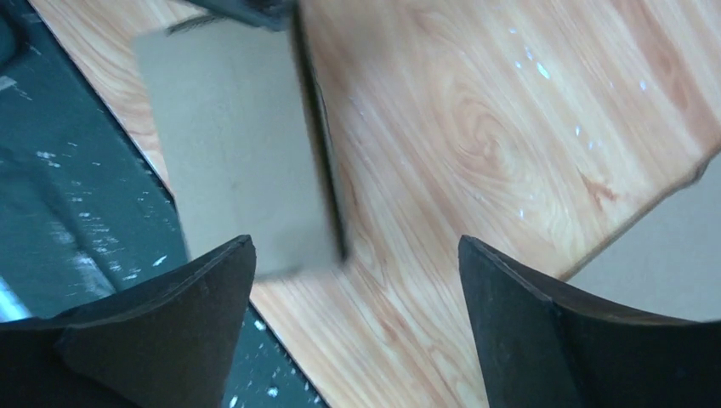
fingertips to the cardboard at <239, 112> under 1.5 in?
No.

